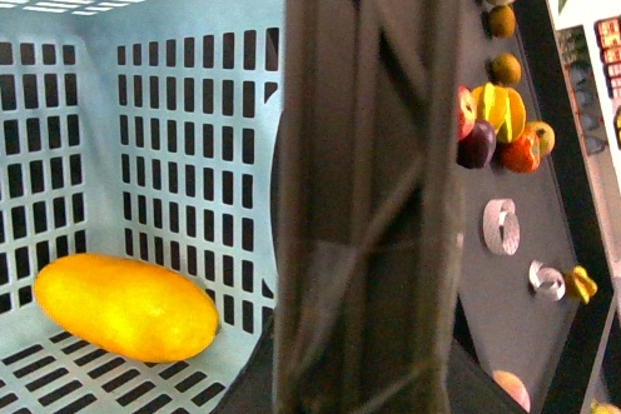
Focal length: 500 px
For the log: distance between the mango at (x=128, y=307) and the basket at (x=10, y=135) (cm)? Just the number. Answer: 13.2
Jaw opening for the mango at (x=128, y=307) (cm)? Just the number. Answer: 5.8
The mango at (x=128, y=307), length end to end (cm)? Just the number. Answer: 12.6
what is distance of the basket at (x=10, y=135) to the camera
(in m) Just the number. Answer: 0.316
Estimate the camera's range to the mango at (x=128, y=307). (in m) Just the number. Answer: 0.301
